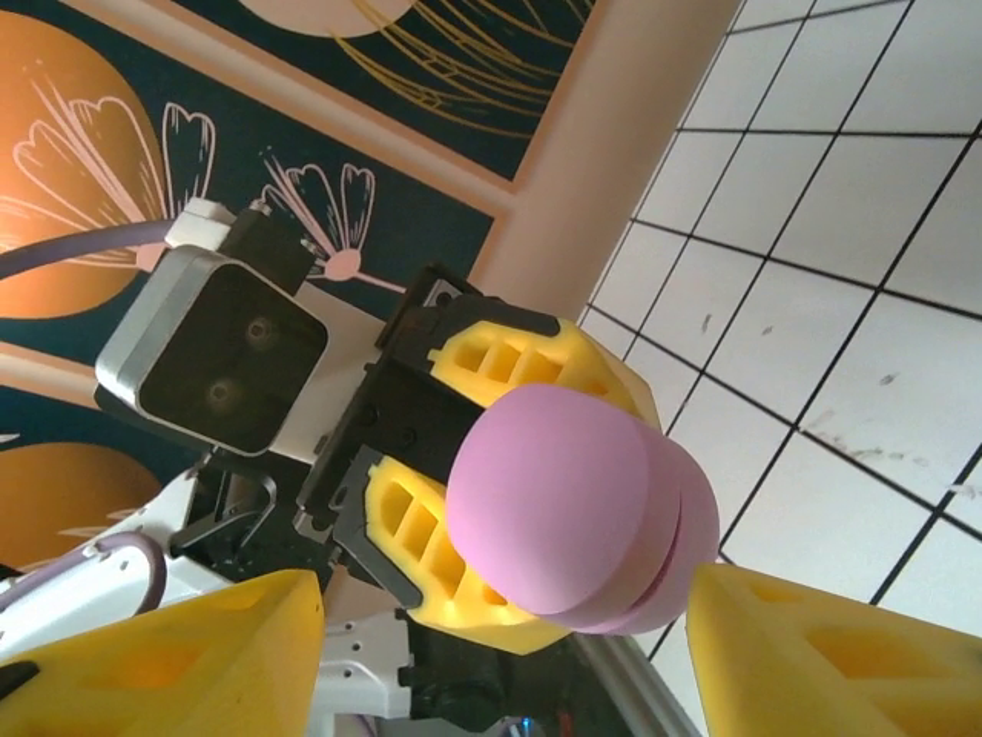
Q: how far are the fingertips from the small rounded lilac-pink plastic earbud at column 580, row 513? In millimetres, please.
21 millimetres
